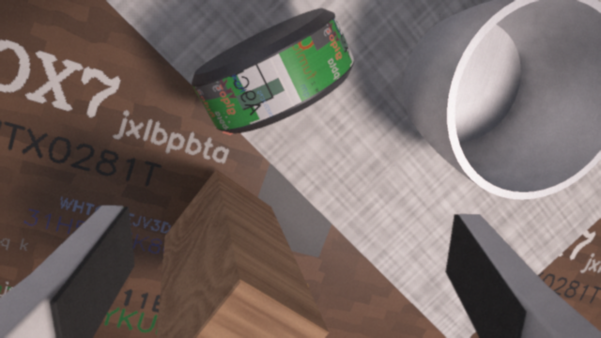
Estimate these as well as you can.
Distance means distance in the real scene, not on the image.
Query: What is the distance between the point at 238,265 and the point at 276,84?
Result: 8.5 centimeters
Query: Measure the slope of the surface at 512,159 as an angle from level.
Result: 82 deg
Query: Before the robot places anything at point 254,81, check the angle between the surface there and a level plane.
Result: 19 deg
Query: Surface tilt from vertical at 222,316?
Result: 90 deg
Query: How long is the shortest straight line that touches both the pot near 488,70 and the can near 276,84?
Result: 4.6 centimeters
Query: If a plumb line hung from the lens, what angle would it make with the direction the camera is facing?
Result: 21 deg
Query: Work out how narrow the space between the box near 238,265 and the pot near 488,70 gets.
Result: 10.3 centimeters
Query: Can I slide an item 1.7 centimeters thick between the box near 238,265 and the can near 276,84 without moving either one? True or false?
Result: true
